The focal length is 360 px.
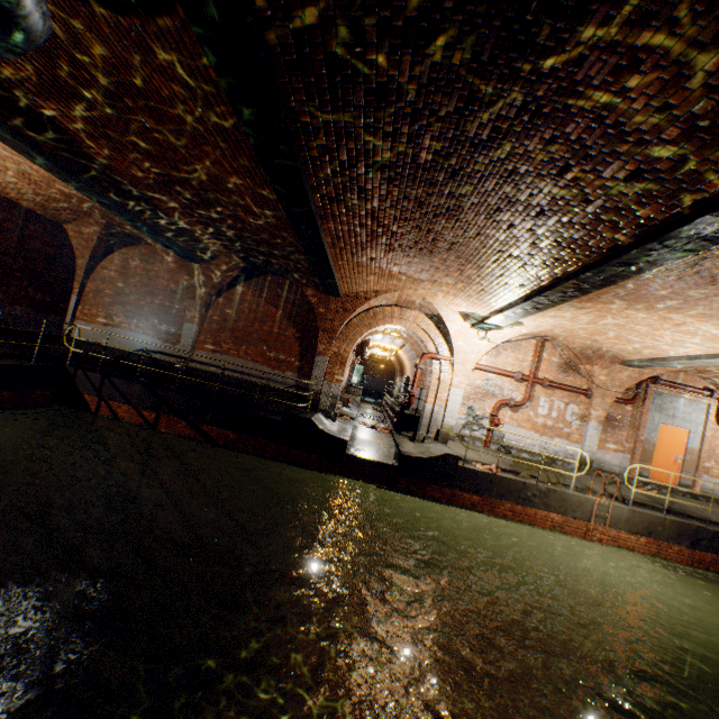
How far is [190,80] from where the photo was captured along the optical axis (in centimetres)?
393

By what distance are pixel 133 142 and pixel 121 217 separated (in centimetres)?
366

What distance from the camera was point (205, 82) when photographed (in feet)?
12.6

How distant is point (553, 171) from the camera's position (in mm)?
4188

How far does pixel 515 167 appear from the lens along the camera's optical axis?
4340 mm

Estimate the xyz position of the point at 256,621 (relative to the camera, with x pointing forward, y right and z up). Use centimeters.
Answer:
(933, -267, -681)

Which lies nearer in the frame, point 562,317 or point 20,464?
point 562,317

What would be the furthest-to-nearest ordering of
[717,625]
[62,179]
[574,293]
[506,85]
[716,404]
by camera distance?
1. [716,404]
2. [717,625]
3. [62,179]
4. [574,293]
5. [506,85]

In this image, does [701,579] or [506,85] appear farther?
[701,579]

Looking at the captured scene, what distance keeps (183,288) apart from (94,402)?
16.2ft

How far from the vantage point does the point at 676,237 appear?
4133 mm

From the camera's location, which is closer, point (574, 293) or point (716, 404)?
point (574, 293)

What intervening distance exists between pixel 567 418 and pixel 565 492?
331 cm

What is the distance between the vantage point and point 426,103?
3.67m

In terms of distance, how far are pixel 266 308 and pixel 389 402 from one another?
34.9 ft

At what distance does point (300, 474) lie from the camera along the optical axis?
10.9m

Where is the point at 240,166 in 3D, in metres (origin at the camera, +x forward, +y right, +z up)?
(5.57, -1.84, 2.98)

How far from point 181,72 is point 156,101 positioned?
46.6 inches

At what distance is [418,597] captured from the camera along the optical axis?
1062 cm

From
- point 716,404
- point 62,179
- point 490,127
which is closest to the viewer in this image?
point 490,127

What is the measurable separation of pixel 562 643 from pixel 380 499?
260 inches

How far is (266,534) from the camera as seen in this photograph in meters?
10.8

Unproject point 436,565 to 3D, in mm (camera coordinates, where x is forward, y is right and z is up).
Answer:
(10648, 2279, -6106)
